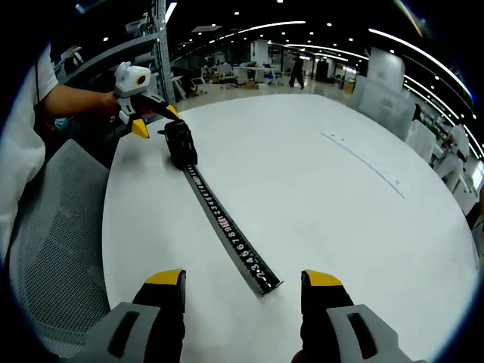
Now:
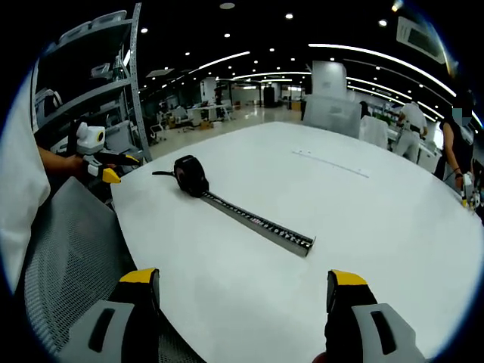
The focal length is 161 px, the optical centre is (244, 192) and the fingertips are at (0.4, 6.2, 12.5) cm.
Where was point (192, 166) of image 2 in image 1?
[181, 135]
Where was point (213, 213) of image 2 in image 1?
[186, 195]
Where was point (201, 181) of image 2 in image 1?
[189, 152]
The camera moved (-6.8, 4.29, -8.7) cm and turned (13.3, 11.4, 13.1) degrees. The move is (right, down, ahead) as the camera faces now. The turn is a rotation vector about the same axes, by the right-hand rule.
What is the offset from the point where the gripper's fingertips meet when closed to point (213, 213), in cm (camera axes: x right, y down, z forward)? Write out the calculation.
Match in image 1: (186, 195)
Lens distortion: small
With the camera's turn undone = (186, 195) rotated by (-13.3, -11.4, -13.1) degrees = (150, 255)
Parallax in x = 150 − 213 = -63 px
Pixels from centre = 150 − 244 = -94 px
Depth = (focal length × move right − pixels from centre × move ahead) / parallax = (161 × (-6.8) − (-94) × (-8.7)) / (-63) = (-1094.8 − 817.8) / (-63) = -1912.6 / (-63) = 30.4 cm
Right of the camera ≈ -5.8 cm
Down from the camera ≈ 4.1 cm
From the fingertips = (right, down, depth) − fingertips = (-5.8, 4.1, 30.4) − (0.4, 6.2, 12.5) = (-6.2, -2.1, 17.9) cm
Between the fingers? no
